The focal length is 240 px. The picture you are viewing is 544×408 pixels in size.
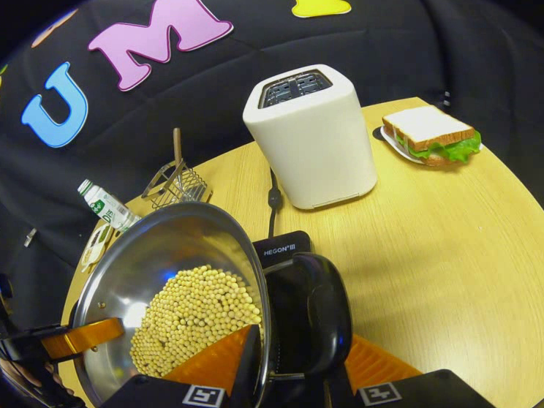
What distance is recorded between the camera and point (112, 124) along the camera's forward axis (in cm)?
58.0

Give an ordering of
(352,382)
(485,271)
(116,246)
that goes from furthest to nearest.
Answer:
(116,246) > (485,271) > (352,382)

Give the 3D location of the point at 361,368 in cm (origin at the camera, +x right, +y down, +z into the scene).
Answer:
(3.8, 8.0, 7.2)

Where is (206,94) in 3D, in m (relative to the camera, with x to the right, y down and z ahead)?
(-0.186, -0.351, 0.574)

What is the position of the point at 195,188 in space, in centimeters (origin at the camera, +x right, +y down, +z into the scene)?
(-14.7, -3.6, 43.3)

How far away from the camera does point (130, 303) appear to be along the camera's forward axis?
9.05 inches

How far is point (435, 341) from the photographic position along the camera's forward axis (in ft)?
0.425

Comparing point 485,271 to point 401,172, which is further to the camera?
point 401,172

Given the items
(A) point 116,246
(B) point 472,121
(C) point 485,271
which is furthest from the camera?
(B) point 472,121

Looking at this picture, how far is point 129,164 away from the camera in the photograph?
694mm

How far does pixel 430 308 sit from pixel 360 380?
145mm

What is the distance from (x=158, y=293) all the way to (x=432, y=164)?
391 mm

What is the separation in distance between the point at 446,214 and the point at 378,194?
0.093 m

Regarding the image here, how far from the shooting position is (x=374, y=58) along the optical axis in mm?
500

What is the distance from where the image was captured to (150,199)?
14.70 inches

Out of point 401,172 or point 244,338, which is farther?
point 401,172

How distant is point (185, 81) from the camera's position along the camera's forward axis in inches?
21.03

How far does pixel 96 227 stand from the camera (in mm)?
728

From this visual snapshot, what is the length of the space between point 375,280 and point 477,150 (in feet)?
0.787

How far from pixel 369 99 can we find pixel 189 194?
0.584m

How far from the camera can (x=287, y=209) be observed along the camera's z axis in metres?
0.329

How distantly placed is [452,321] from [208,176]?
1.744 feet

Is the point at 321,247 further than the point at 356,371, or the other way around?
the point at 321,247
